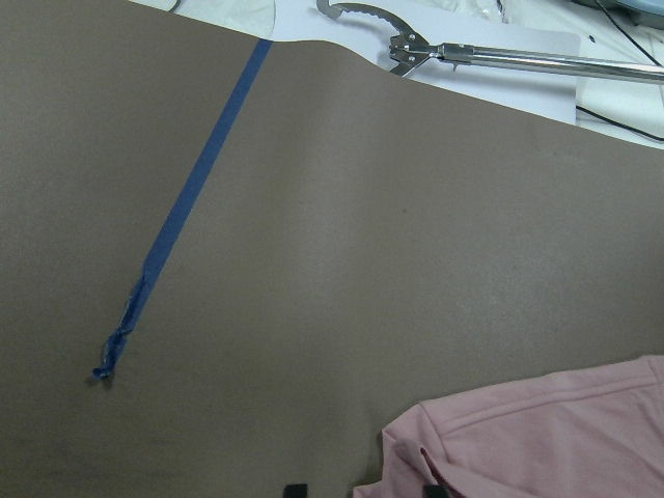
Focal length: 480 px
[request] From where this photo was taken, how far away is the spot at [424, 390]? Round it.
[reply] 23 centimeters
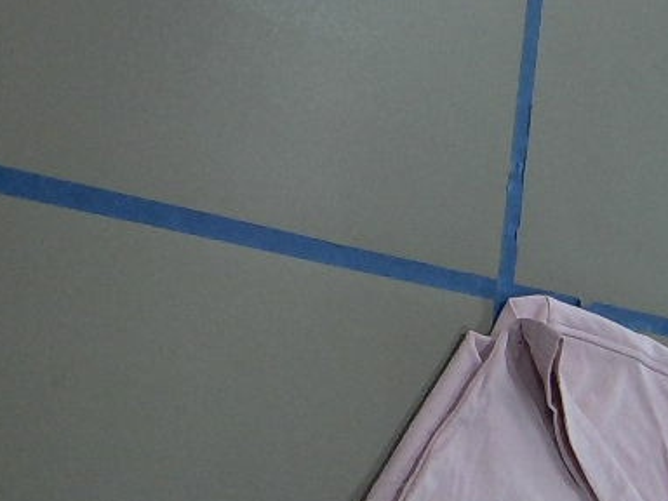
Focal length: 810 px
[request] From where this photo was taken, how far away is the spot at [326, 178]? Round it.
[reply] 34 centimeters
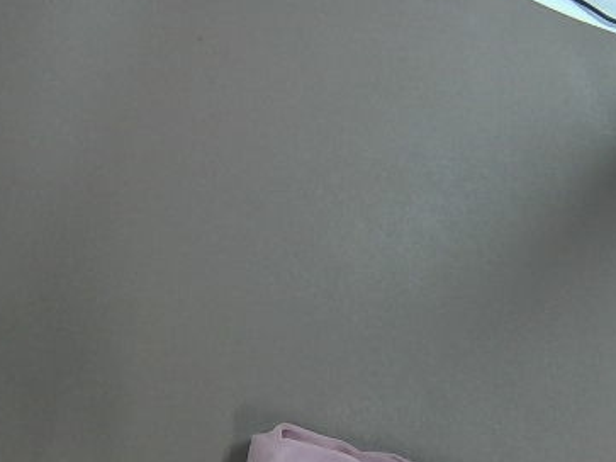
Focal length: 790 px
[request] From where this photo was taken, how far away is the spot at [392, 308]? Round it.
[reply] 32 centimeters
